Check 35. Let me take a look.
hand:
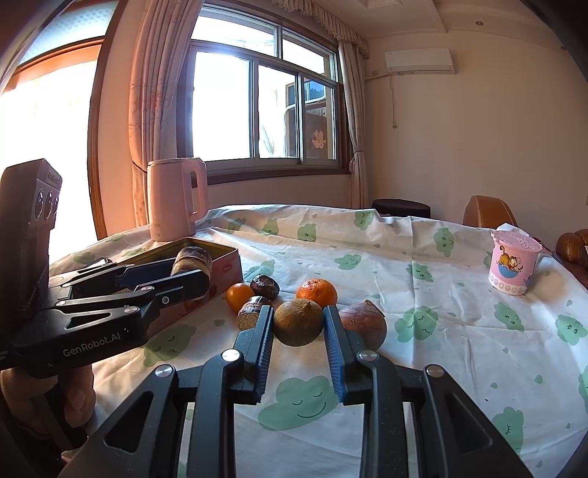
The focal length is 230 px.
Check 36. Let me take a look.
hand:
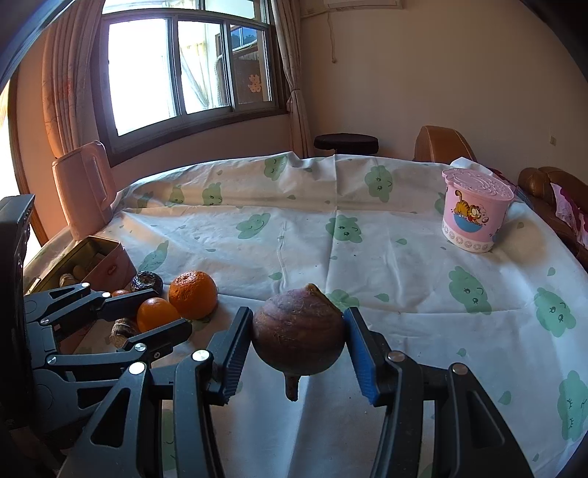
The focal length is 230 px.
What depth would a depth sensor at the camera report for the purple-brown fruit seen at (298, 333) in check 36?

Looks like 0.09 m.

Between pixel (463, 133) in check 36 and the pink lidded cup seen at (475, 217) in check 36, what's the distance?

~2.23 m

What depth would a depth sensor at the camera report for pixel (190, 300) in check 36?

The camera is 0.17 m from pixel (190, 300) in check 36.

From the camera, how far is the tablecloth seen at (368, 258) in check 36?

It's about 0.23 m away.

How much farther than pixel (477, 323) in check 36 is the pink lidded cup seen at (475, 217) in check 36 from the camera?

By about 0.05 m.

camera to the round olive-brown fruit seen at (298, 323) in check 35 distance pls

0.10 m from the camera.

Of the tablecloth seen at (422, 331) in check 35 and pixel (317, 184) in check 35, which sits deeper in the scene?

Pixel (317, 184) in check 35, I'd say.

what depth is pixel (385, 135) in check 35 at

Its depth is about 2.20 m.

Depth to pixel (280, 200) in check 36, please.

Somewhere near 0.35 m.

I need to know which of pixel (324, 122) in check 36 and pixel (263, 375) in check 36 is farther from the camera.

Probably pixel (324, 122) in check 36.

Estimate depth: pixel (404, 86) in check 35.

About 1.79 m.

